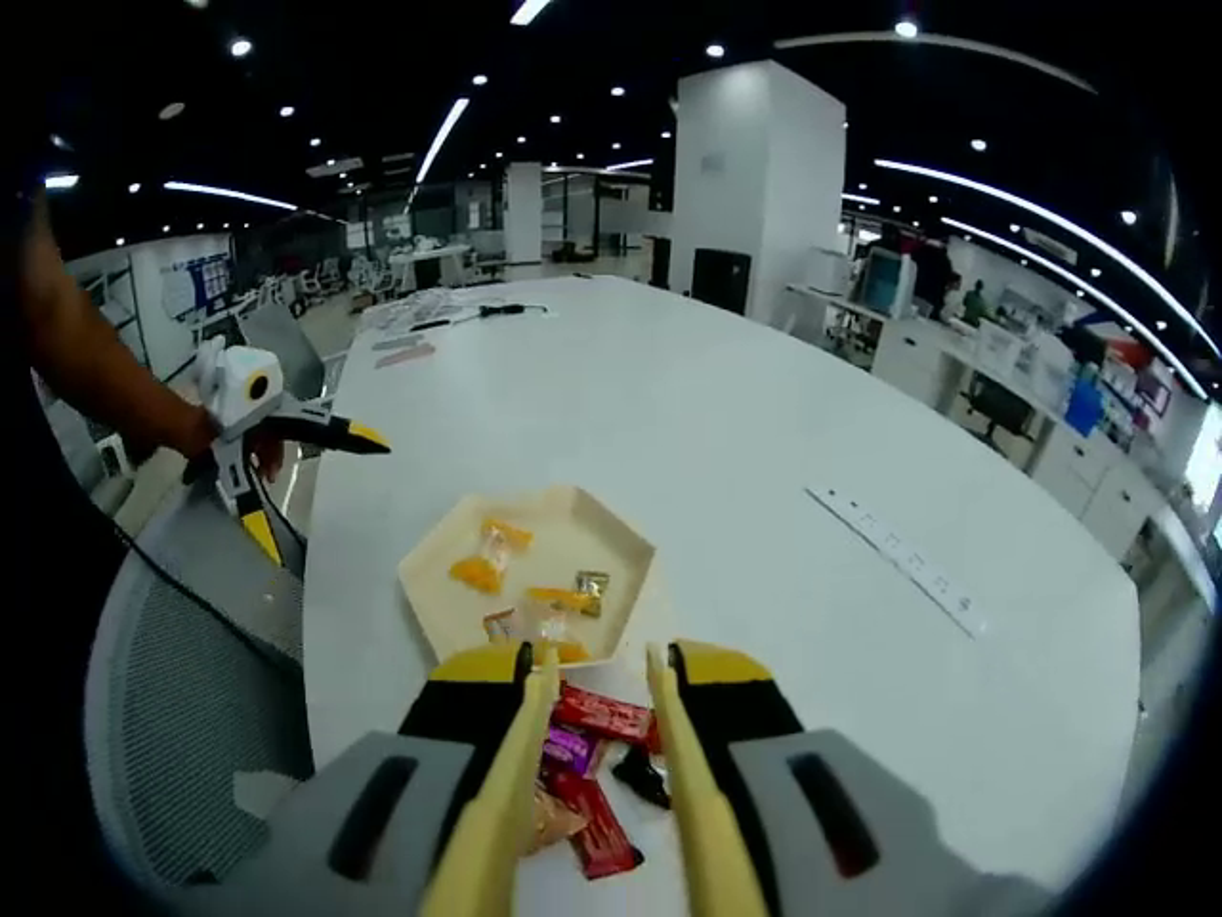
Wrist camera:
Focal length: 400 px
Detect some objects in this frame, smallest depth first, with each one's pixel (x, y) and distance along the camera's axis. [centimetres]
- black candy packet: [636, 770]; 20.3 cm
- purple candy packet: [564, 747]; 20.4 cm
- red candy packet: [594, 713]; 23.3 cm
- gold candy packet: [594, 585]; 33.4 cm
- beige hexagonal tray: [573, 530]; 39.3 cm
- white power strip: [877, 528]; 40.3 cm
- gray mesh chair: [308, 375]; 123.0 cm
- white cabinet: [905, 358]; 169.1 cm
- black speaker: [720, 277]; 253.6 cm
- black speaker: [663, 170]; 294.7 cm
- black speaker: [659, 274]; 341.0 cm
- white pillar: [522, 209]; 530.1 cm

